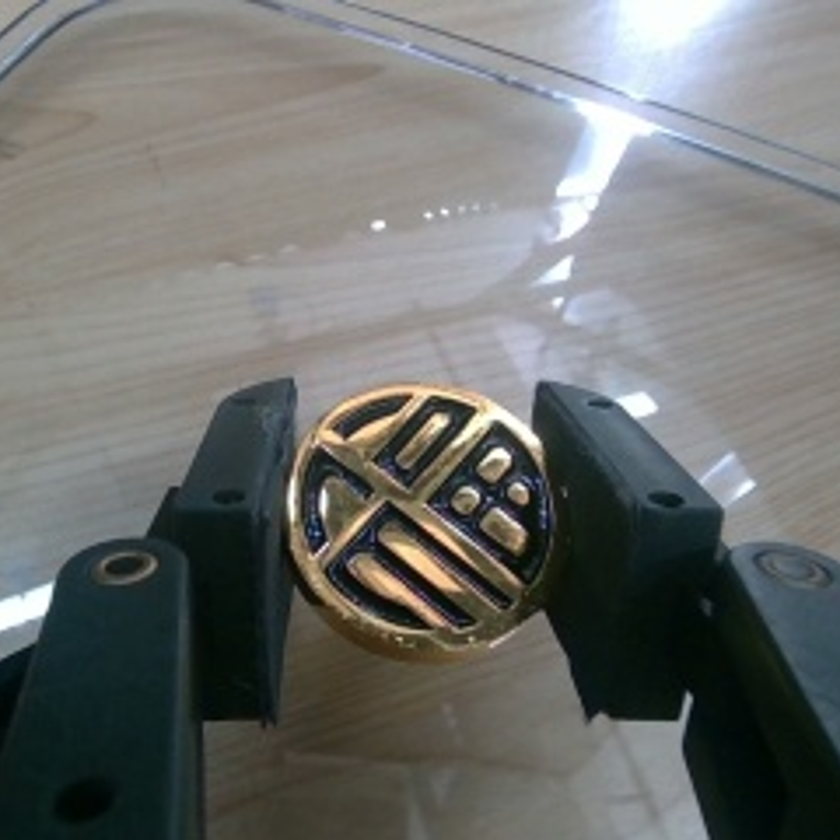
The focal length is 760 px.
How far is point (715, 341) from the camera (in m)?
0.156
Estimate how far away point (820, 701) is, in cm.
5.3
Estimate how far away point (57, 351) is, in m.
0.142
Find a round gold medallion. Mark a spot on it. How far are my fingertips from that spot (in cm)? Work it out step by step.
Where the fingertips would meet: at (407, 471), depth ≈ 11.4 cm
Round gold medallion: at (418, 491), depth ≈ 9.1 cm
Ahead = object depth − fingertip depth = 9.1 − 11.4 = -2.3 cm
Right of the fingertips ≈ -0.1 cm
Down from the fingertips ≈ 0.1 cm
Straight-line distance = √(ahead² + right² + down²) = √((-2.3)² + (-0.1)² + 0.1²) = 2.3 cm
